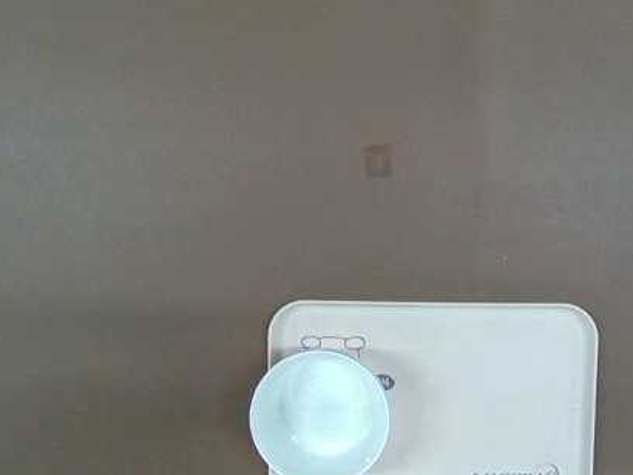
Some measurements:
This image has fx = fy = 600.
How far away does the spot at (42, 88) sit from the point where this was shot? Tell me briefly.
About 59.0 cm.

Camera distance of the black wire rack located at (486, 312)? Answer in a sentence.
I don't see any black wire rack in this image.

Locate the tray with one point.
(493, 389)

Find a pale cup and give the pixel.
(321, 417)

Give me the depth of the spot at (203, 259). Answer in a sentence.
The depth is 57.4 cm.

